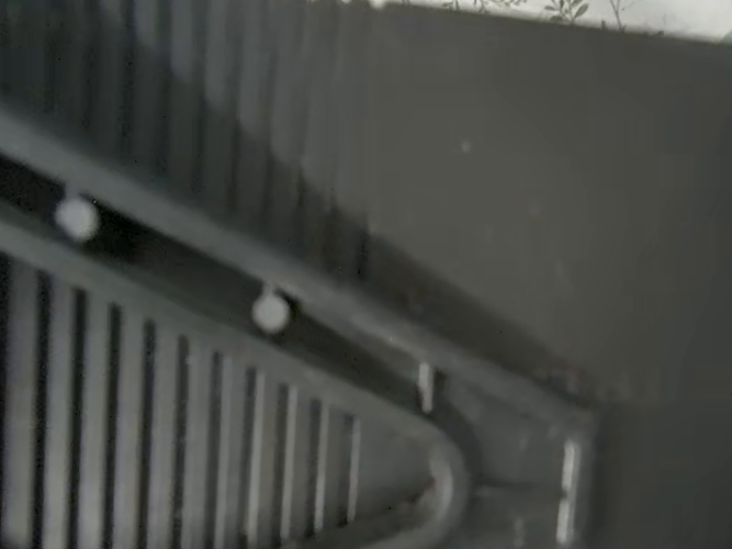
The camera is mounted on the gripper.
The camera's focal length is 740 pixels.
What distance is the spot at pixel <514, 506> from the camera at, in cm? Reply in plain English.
In this image, the depth of the spot at pixel <514, 506> is roughly 6.4 centimeters.
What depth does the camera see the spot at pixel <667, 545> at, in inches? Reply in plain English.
The depth of the spot at pixel <667, 545> is 2.6 inches.
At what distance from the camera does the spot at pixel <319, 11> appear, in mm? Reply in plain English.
Seen from the camera, the spot at pixel <319, 11> lies at a depth of 71 millimeters.
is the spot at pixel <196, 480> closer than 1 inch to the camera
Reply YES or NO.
NO
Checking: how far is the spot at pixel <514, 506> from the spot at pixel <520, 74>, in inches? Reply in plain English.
The spot at pixel <514, 506> and the spot at pixel <520, 74> sit about 1.5 inches from each other.
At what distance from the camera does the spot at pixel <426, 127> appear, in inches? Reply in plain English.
The camera is separated from the spot at pixel <426, 127> by 2.7 inches.
